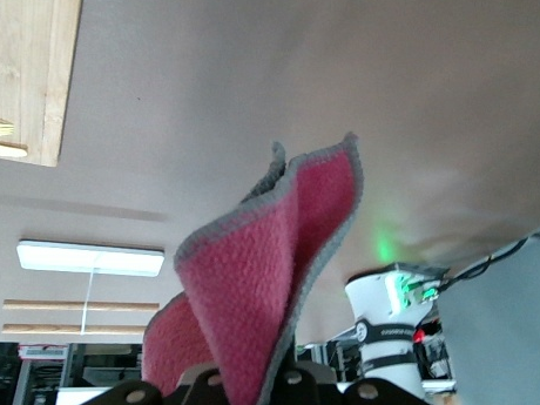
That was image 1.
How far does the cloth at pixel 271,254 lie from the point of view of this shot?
13.8 centimeters.
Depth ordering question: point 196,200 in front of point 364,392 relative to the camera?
No.
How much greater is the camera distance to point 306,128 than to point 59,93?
8.5 centimeters.
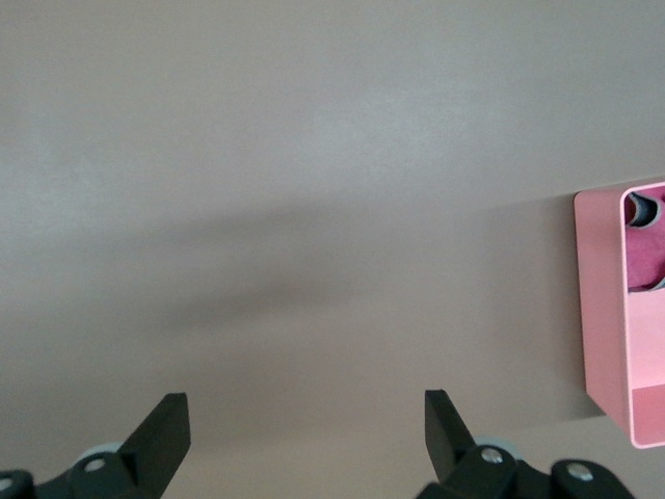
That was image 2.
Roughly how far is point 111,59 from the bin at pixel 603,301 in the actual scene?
67.8 centimeters.
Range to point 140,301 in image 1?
104.7 centimeters.
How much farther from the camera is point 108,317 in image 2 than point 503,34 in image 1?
12.3 centimeters.
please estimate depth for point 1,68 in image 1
42.7 centimeters.
